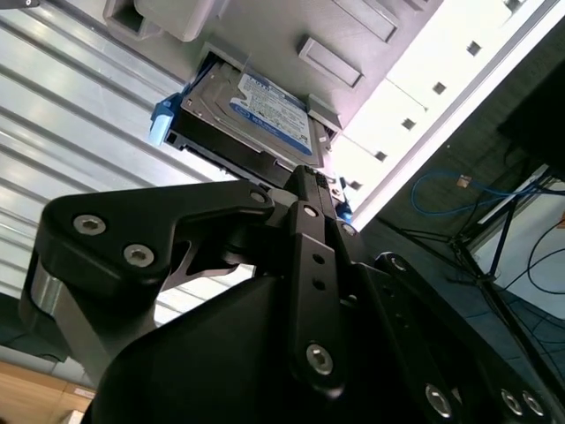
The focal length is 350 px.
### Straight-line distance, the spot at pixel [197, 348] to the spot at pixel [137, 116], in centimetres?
31.1 cm

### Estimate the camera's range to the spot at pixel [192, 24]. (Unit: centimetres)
15.7 cm

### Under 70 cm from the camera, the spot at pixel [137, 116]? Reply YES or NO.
YES

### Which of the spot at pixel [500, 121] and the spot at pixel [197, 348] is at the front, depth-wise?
the spot at pixel [197, 348]

